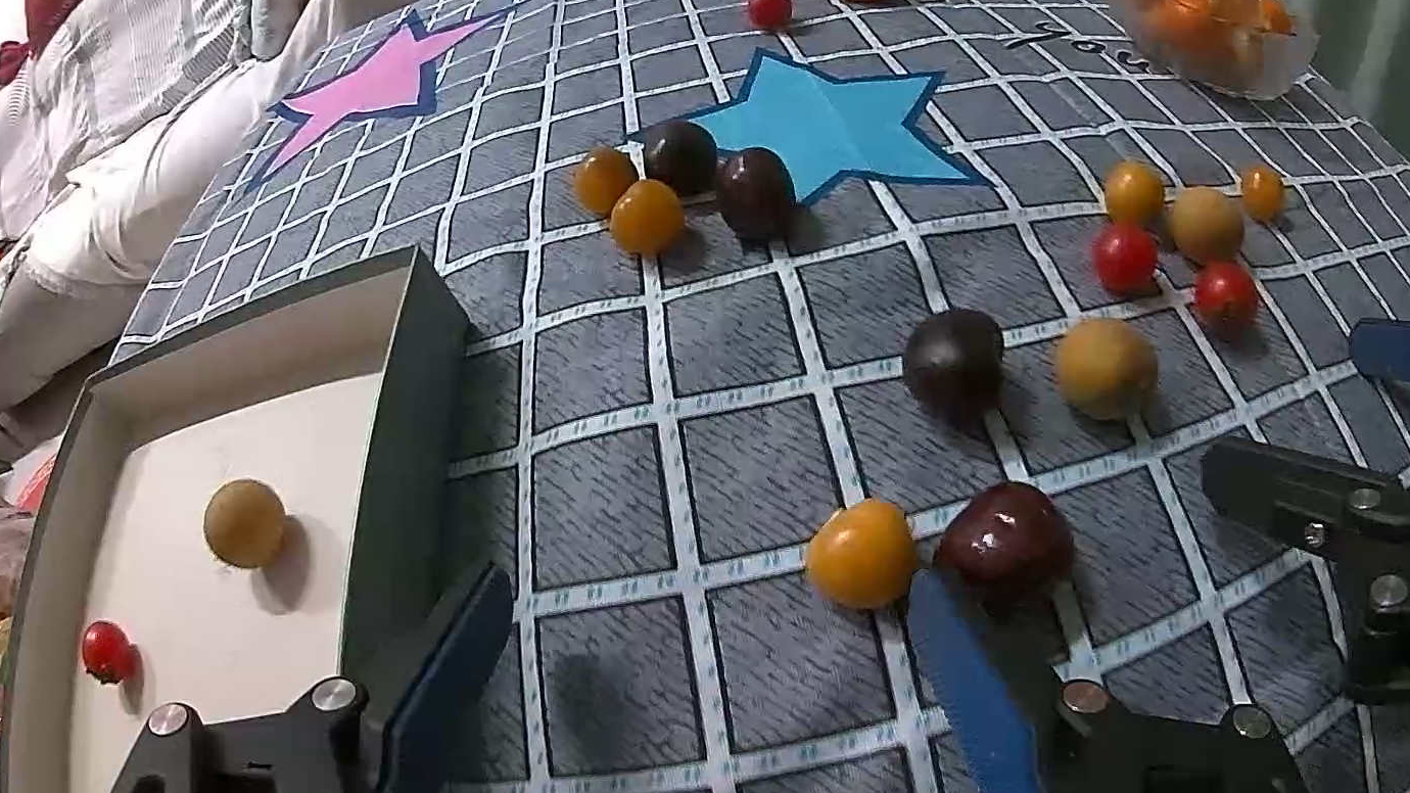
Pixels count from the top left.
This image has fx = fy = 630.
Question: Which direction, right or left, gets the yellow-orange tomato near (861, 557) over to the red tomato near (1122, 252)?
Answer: right

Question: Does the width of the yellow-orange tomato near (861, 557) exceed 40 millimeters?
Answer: no

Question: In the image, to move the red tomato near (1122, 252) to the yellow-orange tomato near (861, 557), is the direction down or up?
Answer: down

